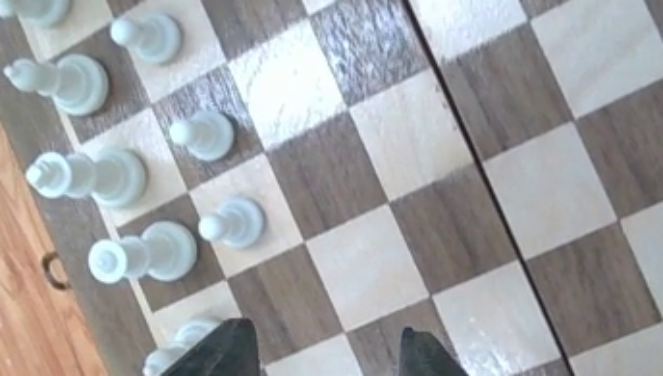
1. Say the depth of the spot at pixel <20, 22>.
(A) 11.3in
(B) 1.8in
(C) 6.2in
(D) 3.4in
(A) 11.3in
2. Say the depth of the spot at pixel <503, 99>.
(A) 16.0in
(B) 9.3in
(B) 9.3in
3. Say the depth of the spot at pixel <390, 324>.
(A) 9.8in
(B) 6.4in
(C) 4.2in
(A) 9.8in
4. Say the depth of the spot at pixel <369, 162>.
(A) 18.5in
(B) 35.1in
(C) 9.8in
(C) 9.8in
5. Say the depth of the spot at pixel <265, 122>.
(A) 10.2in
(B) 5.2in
(A) 10.2in
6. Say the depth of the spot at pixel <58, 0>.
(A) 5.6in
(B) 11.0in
(B) 11.0in
